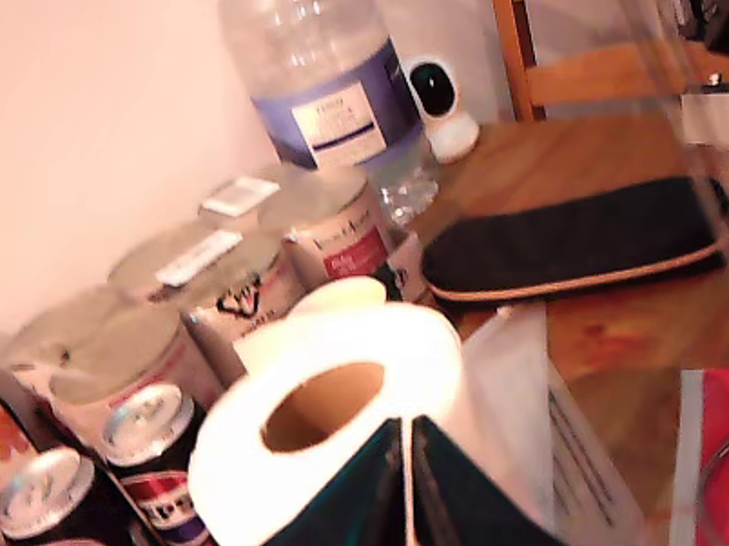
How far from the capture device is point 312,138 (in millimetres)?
791

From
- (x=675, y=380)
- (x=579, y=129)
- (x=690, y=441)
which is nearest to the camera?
(x=690, y=441)

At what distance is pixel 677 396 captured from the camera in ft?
1.67

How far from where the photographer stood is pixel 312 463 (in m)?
0.25

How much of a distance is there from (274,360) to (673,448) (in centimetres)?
27.8

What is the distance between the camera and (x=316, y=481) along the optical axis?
9.68 inches

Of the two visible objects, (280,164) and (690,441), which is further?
(280,164)

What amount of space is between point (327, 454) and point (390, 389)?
0.100ft

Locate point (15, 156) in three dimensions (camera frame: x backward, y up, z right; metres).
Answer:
(-0.699, 0.098, -0.294)

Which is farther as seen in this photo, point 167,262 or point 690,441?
point 167,262

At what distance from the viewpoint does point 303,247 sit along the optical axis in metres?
0.66

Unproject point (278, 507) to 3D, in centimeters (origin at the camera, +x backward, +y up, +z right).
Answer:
(-24.4, -6.9, -2.5)

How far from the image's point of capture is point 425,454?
115mm

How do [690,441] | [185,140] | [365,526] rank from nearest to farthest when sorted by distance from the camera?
1. [365,526]
2. [690,441]
3. [185,140]

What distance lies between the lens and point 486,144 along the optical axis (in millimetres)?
946

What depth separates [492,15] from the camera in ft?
3.65

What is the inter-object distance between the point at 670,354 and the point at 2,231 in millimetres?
538

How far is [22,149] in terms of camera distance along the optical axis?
70.2 centimetres

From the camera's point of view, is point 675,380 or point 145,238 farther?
point 145,238

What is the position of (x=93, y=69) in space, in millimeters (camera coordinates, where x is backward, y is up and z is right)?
(-735, 181, -241)

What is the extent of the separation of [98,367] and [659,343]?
1.275 ft

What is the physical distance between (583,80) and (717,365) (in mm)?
560

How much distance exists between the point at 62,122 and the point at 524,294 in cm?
42.5
